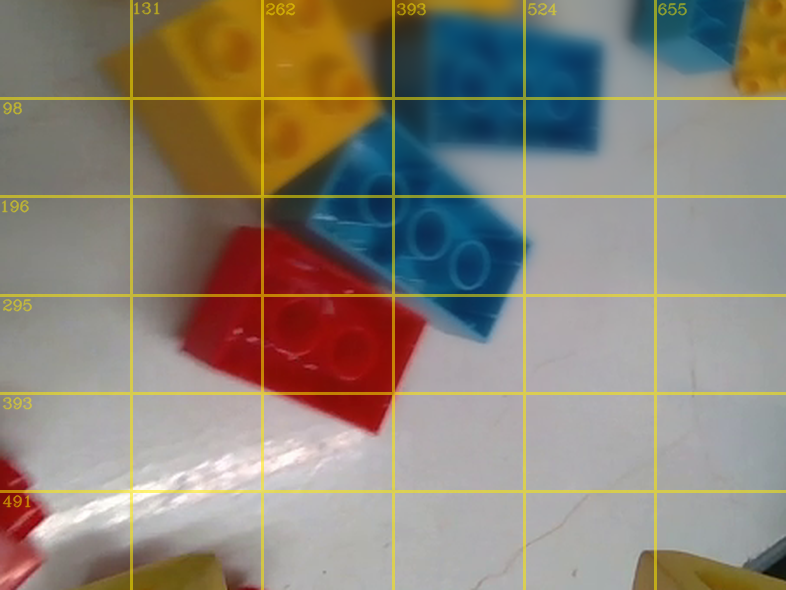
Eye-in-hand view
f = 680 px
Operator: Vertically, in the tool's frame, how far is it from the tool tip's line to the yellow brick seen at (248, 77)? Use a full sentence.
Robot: On the wrist cam picture, the yellow brick seen at (248, 77) is away from where the fingers aim, vertically, by 61 mm up.
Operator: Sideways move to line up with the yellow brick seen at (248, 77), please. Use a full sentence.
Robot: With respect to the gripper tips, the lateral displacement of the yellow brick seen at (248, 77) is 31 mm left.
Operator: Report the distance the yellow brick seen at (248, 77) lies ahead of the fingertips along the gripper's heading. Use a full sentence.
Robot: Only counting the approach direction, the yellow brick seen at (248, 77) is forward of the fingertip plane by 54 mm.
